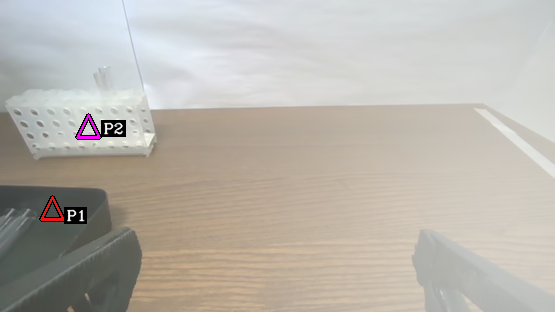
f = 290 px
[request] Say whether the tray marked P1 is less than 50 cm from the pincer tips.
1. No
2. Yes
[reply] 2
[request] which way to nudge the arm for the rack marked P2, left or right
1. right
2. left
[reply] 2
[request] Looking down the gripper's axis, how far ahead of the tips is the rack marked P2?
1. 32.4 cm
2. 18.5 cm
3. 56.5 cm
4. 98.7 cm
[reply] 1
